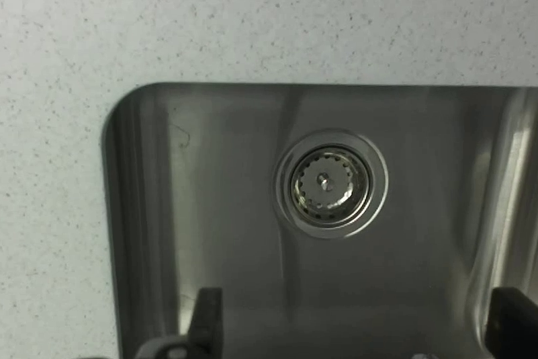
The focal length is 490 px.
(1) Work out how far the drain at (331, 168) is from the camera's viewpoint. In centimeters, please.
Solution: 51.7 centimeters
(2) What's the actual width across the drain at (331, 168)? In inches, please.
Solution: 4.6 inches
